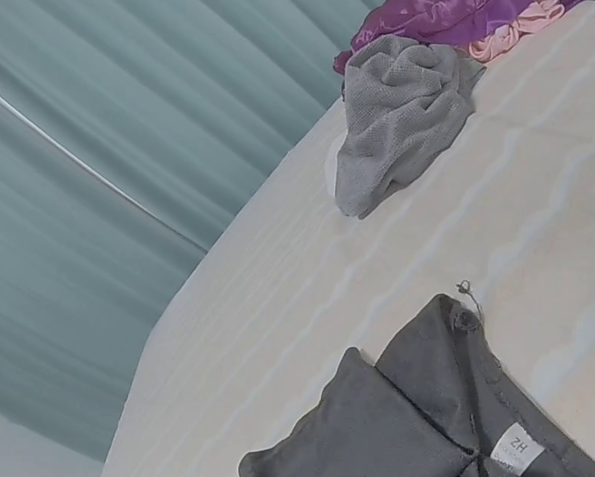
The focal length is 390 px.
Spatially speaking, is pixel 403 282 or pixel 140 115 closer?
pixel 403 282

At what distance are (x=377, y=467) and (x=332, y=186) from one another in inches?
14.94

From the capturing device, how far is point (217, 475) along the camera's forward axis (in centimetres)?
35.8

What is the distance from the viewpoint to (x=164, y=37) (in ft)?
4.886

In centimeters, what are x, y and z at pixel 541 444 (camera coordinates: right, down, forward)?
(9.4, 8.2, 12.1)

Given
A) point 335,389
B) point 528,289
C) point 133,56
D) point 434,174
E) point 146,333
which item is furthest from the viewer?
point 146,333

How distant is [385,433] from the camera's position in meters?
0.196

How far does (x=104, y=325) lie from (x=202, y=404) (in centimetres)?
170.4

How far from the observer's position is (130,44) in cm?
148.9

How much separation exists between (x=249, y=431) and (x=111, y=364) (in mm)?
2028

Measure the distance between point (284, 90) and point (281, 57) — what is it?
12.8cm

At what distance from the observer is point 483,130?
331mm

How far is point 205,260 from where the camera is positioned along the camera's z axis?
4.279 feet

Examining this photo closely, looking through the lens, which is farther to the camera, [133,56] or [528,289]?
[133,56]

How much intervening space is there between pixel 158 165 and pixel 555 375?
1.726 m

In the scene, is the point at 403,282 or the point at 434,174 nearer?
the point at 403,282

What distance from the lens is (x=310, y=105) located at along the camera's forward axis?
5.304 ft

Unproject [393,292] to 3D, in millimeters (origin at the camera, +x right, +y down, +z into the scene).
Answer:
(71, 40, 290)

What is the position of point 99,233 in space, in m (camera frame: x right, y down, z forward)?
(-0.892, -0.041, 1.786)

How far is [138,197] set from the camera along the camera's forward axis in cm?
172.7

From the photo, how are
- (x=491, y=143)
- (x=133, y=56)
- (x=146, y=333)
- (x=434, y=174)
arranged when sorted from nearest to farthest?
(x=491, y=143) → (x=434, y=174) → (x=133, y=56) → (x=146, y=333)

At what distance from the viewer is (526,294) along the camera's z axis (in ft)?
0.600

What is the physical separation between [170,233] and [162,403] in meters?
1.186
